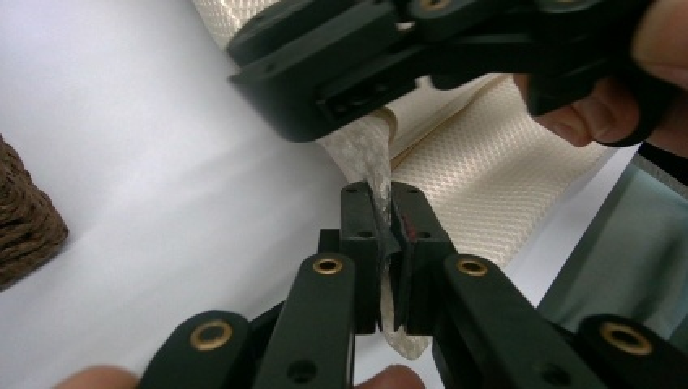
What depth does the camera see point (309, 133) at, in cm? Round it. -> It's roughly 8 centimeters from the lens.
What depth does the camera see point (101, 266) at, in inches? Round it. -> 5 inches from the camera.
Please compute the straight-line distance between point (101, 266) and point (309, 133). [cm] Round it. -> Close to 10 centimeters.
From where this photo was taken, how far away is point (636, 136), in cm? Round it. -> Roughly 11 centimeters.
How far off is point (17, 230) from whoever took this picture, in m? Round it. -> 0.11 meters or so.
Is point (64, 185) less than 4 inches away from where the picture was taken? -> nope
